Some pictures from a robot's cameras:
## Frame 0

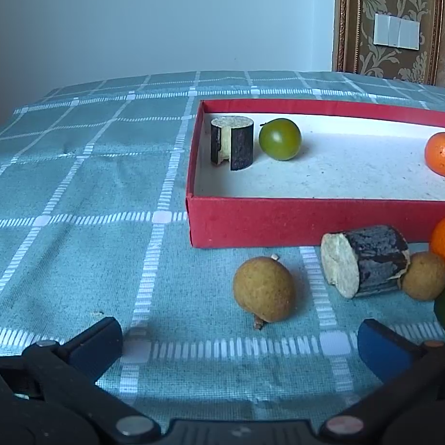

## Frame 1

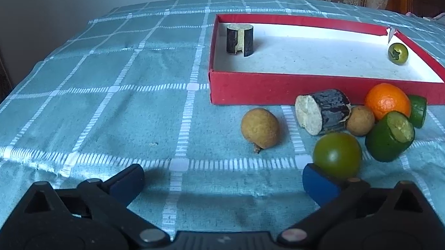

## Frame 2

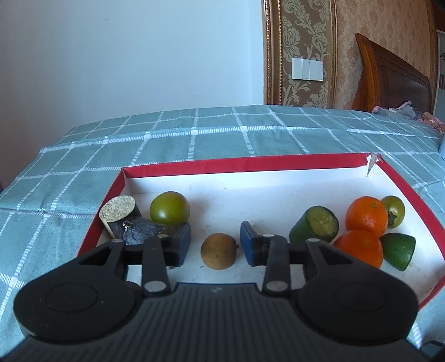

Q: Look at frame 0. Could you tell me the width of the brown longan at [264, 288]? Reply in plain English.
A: Approximately 1.0 inches.
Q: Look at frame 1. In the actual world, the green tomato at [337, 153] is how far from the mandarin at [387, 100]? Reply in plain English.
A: That's roughly 3.1 inches.
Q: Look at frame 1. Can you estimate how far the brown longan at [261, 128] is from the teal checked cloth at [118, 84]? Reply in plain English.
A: It's about 6.9 inches.
